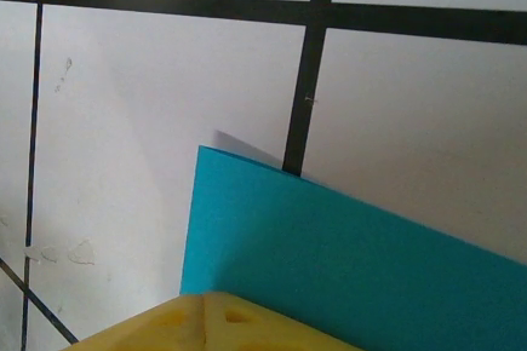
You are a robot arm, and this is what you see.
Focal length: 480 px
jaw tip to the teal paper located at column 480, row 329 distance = 2 inches
